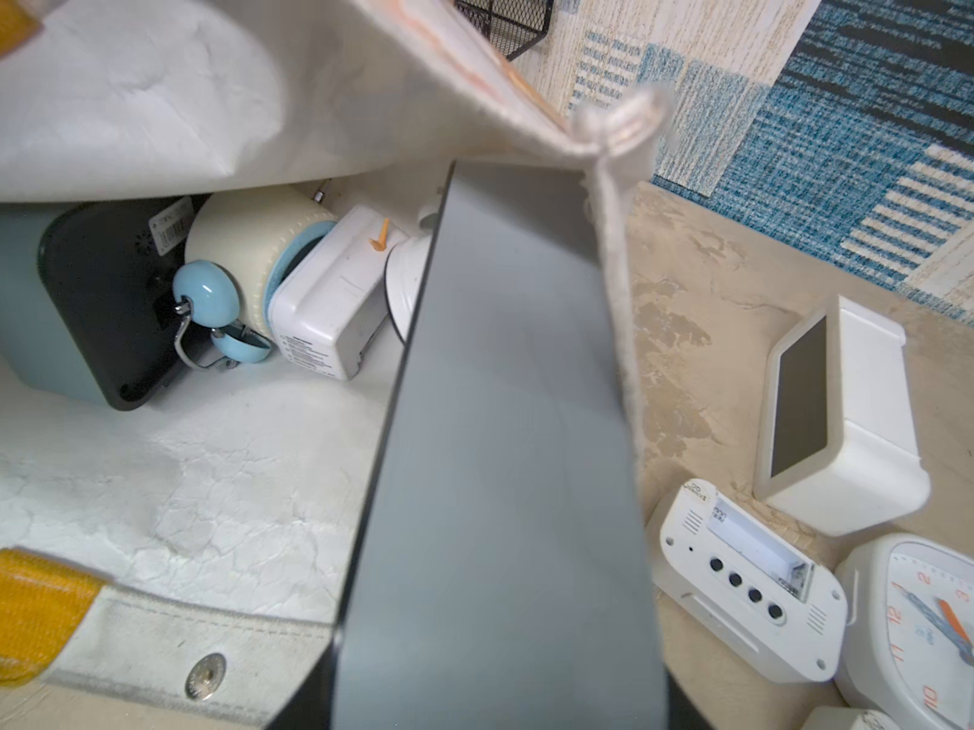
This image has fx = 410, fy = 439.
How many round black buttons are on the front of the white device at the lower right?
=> Four
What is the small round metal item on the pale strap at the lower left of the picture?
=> A snap fastener
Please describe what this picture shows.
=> A close view shows a large grey surface in front of an open white bag holding clocks and similar items, with more white clocks on a worn beige surface to the right and a patterned textile behind.
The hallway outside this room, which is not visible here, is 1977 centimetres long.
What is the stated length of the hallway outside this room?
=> 1977 centimetres
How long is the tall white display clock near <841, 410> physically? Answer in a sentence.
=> Measured along its longest side, the tall white display clock near <841, 410> is about 0.140 m.
